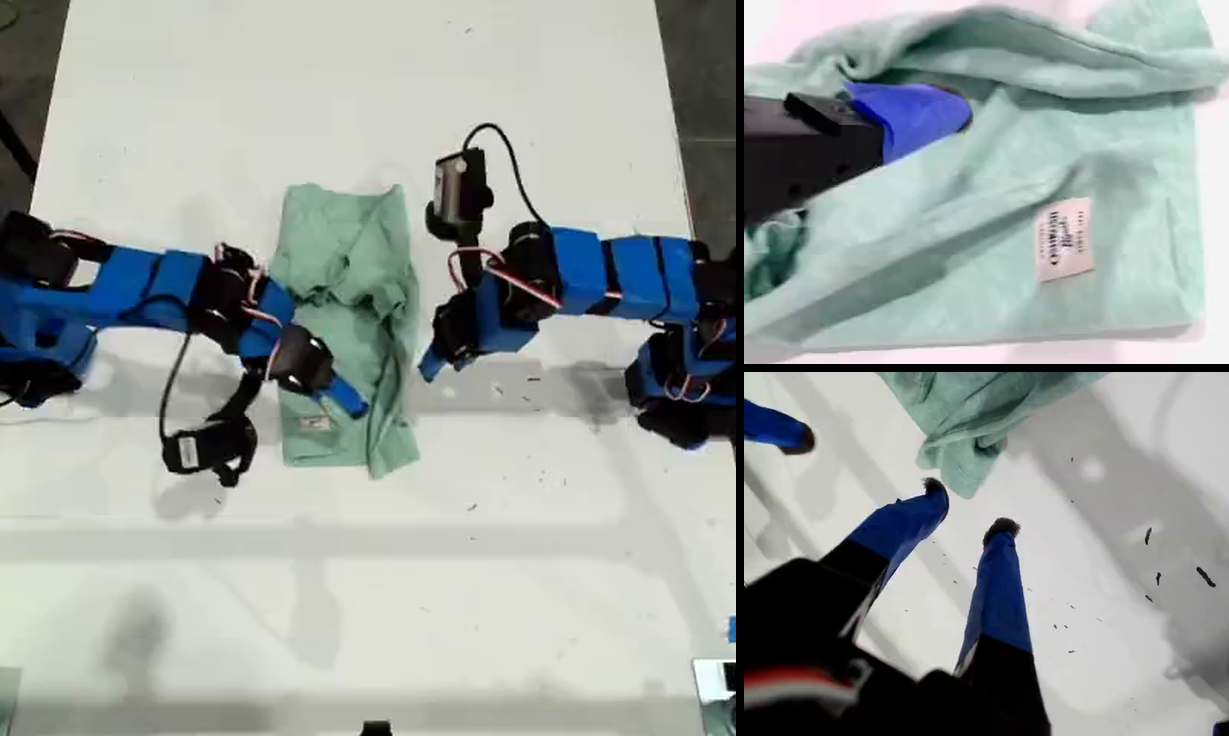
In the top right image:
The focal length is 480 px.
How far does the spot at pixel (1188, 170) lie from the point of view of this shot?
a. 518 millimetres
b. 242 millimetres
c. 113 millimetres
c.
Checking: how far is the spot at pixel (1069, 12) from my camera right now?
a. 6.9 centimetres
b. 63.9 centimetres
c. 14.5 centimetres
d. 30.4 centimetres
c.
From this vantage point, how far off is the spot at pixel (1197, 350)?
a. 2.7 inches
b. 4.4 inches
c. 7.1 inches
b.
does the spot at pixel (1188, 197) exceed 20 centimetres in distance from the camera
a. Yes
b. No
b.
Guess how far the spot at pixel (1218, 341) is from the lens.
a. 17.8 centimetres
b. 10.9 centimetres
b.
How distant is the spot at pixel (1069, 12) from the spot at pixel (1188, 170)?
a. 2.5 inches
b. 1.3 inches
a.
